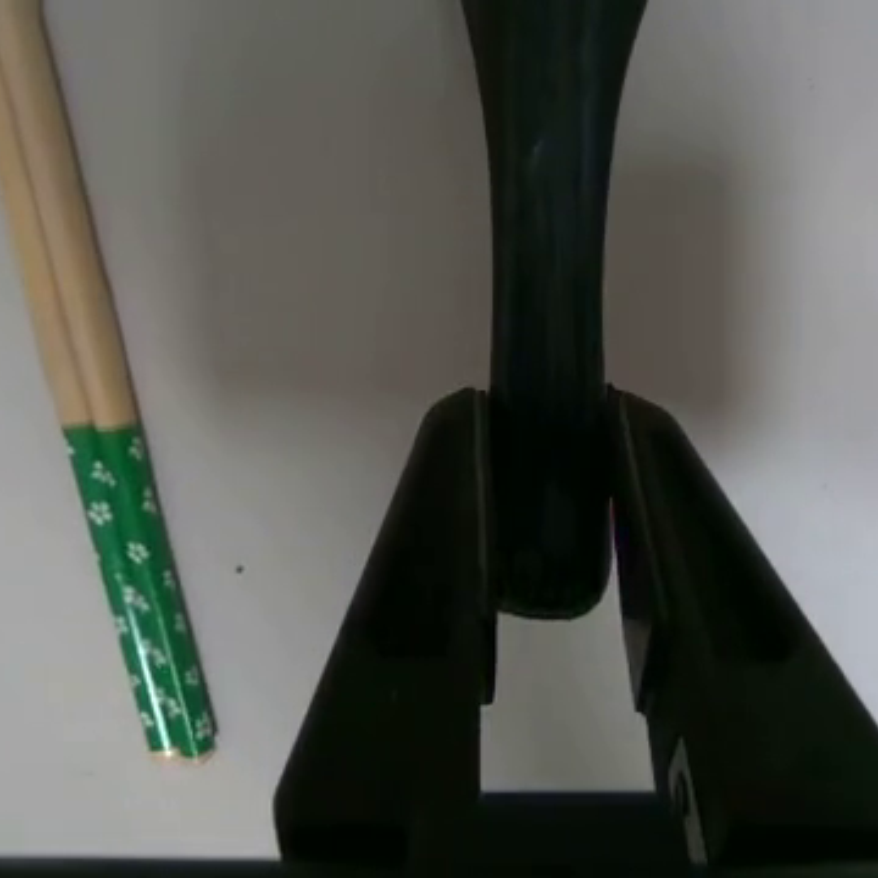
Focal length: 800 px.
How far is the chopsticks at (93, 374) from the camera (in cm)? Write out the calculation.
Actual size ≈ 1.7 cm
Endpoints: (49, 385), (127, 366)
Apparent size = √((127 − 49)² + (385 − 366)²) = 80 px
Depth = focal length × actual size ÷ apparent size = 800 × 1.7 ÷ 80 = 17.0 cm
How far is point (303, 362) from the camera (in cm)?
17.2
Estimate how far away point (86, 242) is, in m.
0.161
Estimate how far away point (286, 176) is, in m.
0.162
